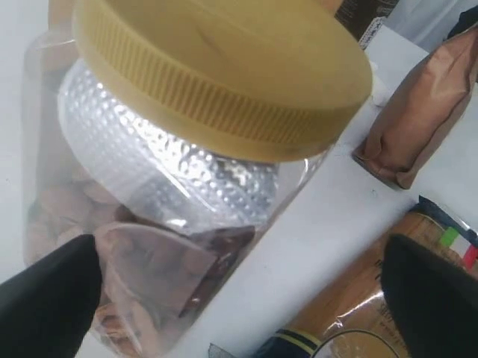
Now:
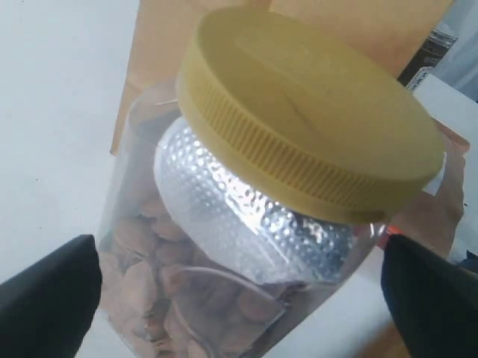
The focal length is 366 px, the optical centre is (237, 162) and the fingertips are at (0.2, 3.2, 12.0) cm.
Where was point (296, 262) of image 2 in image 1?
[220, 207]
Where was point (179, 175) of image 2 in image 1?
[85, 123]
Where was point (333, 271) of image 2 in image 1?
[259, 213]
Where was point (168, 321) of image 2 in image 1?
[108, 285]
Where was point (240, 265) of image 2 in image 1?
[164, 216]
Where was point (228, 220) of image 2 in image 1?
[143, 168]
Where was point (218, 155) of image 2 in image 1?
[122, 96]
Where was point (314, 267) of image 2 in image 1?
[240, 211]
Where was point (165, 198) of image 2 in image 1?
[75, 151]
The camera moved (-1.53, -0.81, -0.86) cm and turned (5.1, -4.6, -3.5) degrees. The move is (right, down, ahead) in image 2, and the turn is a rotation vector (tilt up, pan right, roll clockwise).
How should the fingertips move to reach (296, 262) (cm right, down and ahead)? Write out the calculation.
Match in image 1: (220, 207)
Lens distortion: small
Corrected for the turn = (220, 207) rotated by (-5.1, 4.6, 3.5) degrees = (246, 240)
Shift in x = 246 - 296 = -50 px
Pixels from centre = 246 - 237 = 9 px
Depth = (focal length * move right - pixels from centre * move ahead) / shift = (366 * (-1.53) - 9 * (-0.86)) / (-50) = (-559.98 - (-7.74)) / (-50) = -552.24 / (-50) = 11.0 cm
Right of the camera = (x - centre x) * depth / focal length = (296 - 237) * 11.0 / 366 = 1.8 cm
Down from the camera = (y - centre y) * depth / focal length = (262 - 162) * 11.0 / 366 = 3.0 cm
Offset = (right, down, depth) - fingertips = (1.8, 3.0, 11.0) - (0.2, 3.2, 12.0) = (1.6, -0.2, -1.0) cm
Between the fingers? yes
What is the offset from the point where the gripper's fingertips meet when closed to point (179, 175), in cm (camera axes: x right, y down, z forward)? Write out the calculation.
Match in image 1: (85, 123)
Lens distortion: small
Corrected for the turn = (85, 123) rotated by (-5.1, 4.6, 3.5) degrees = (121, 148)
Shift in x = 121 - 179 = -58 px
Pixels from centre = 121 - 237 = -116 px
Depth = (focal length * move right - pixels from centre * move ahead) / shift = (366 * (-1.53) - (-116) * (-0.86)) / (-58) = (-559.98 - 99.76) / (-58) = -659.74 / (-58) = 11.4 cm
Right of the camera = (x - centre x) * depth / focal length = (179 - 237) * 11.4 / 366 = -1.8 cm
Down from the camera = (y - centre y) * depth / focal length = (175 - 162) * 11.4 / 366 = 0.4 cm
Offset = (right, down, depth) - fingertips = (-1.8, 0.4, 11.4) - (0.2, 3.2, 12.0) = (-2.0, -2.8, -0.6) cm
Between the fingers? no
